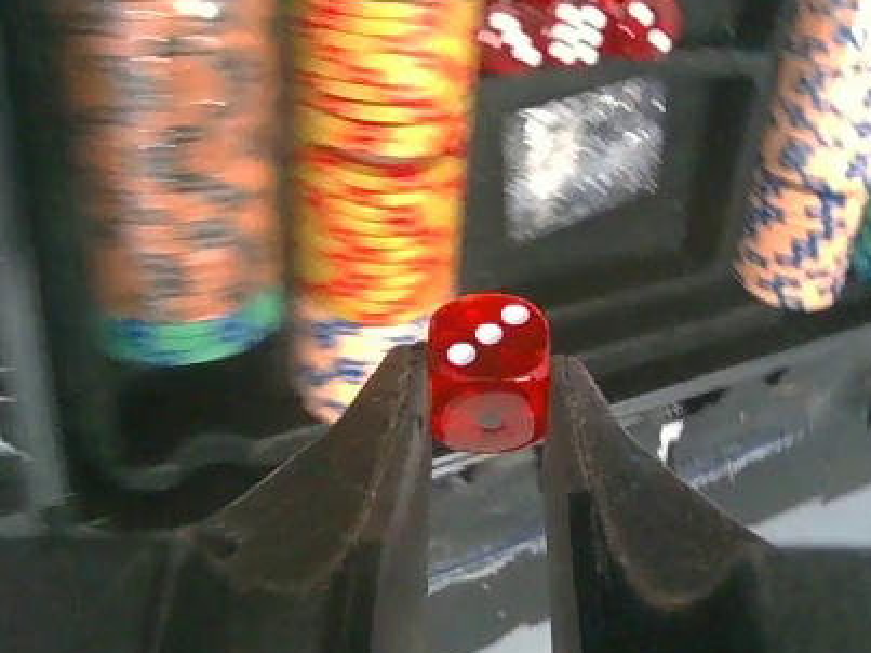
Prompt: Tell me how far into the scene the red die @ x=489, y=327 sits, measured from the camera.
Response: The range from the camera to the red die @ x=489, y=327 is 0.14m.

